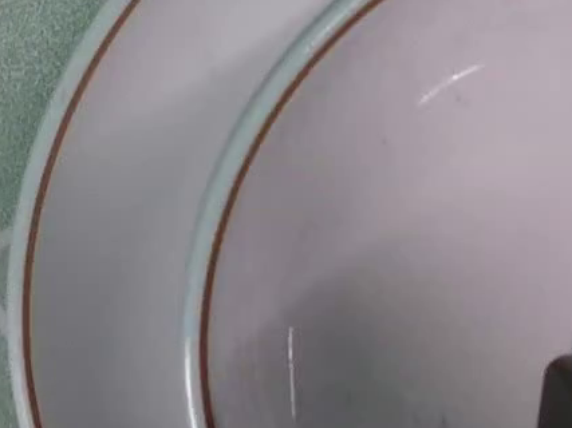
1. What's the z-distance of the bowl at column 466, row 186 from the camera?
0.210 m
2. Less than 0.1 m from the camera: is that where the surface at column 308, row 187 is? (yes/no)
No
